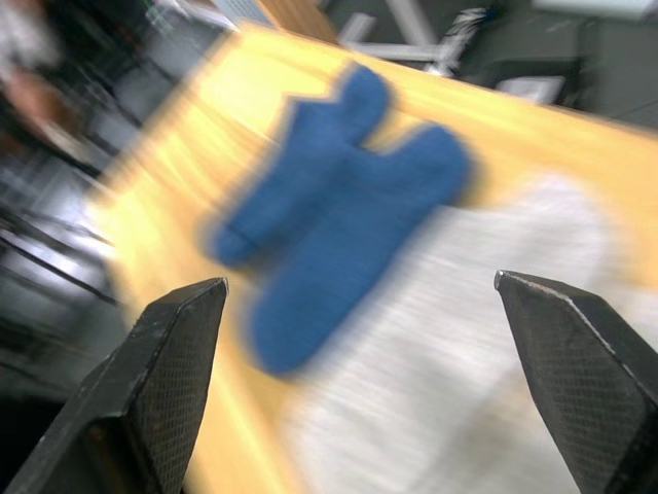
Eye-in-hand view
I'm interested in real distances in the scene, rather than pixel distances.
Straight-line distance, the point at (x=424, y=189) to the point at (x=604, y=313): 16.5 centimeters.
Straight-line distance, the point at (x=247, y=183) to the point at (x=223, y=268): 8.0 centimeters.
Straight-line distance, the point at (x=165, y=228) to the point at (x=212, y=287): 34.1 centimeters.
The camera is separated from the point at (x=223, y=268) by 31.2 centimeters.
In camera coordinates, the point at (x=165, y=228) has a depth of 40.5 centimeters.
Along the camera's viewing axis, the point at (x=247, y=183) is 34.8 centimeters out.
